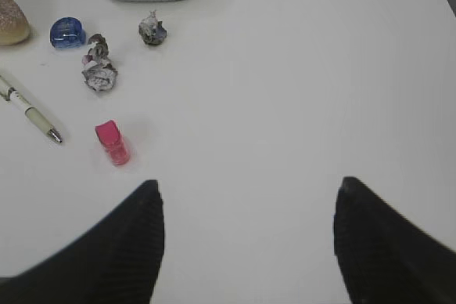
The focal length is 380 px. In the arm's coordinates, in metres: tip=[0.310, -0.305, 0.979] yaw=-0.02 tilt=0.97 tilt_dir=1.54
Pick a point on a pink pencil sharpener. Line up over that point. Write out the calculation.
Pink pencil sharpener: at (113, 142)
Spot straight below the gripper: (238, 284)
Offset right in the image ≈ -0.112 m
Offset up in the image ≈ 0.116 m
Image right, in the arm's axes = (cos(yaw), sin(yaw)) = (cos(-0.02), sin(-0.02)) = (1.000, -0.020)
Image up, in the arm's axes = (-sin(yaw), cos(yaw)) = (0.020, 1.000)
Move = offset right × image right + offset up × image up = -0.112 × (1.000, -0.020) + 0.116 × (0.020, 1.000) = (-0.110, 0.118) m
Target = tip + move = (0.310, -0.305) + (-0.110, 0.118) = (0.200, -0.187) m
Length of the move = √((-0.110)² + 0.118²) = 0.161 m
Lined up already (within 0.02 m)? 0.161 ≥ 0.02, so no
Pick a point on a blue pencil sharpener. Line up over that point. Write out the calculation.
Blue pencil sharpener: at (68, 31)
Spot straight below the gripper: (238, 284)
Offset right in the image ≈ -0.201 m
Offset up in the image ≈ 0.282 m
Image right, in the arm's axes = (cos(yaw), sin(yaw)) = (cos(-0.02), sin(-0.02)) = (1.000, -0.020)
Image up, in the arm's axes = (-sin(yaw), cos(yaw)) = (0.020, 1.000)
Move = offset right × image right + offset up × image up = -0.201 × (1.000, -0.020) + 0.282 × (0.020, 1.000) = (-0.195, 0.286) m
Target = tip + move = (0.310, -0.305) + (-0.195, 0.286) = (0.115, -0.019) m
Length of the move = √((-0.195)² + 0.286²) = 0.346 m
Lined up already (within 0.02 m)? 0.346 ≥ 0.02, so no
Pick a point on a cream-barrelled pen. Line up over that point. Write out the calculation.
Cream-barrelled pen: at (30, 112)
Spot straight below the gripper: (238, 284)
Offset right in the image ≈ -0.212 m
Offset up in the image ≈ 0.167 m
Image right, in the arm's axes = (cos(yaw), sin(yaw)) = (cos(-0.02), sin(-0.02)) = (1.000, -0.020)
Image up, in the arm's axes = (-sin(yaw), cos(yaw)) = (0.020, 1.000)
Move = offset right × image right + offset up × image up = -0.212 × (1.000, -0.020) + 0.167 × (0.020, 1.000) = (-0.209, 0.171) m
Target = tip + move = (0.310, -0.305) + (-0.209, 0.171) = (0.101, -0.134) m
Length of the move = √((-0.209)² + 0.171²) = 0.270 m
Lined up already (within 0.02 m)? 0.270 ≥ 0.02, so no
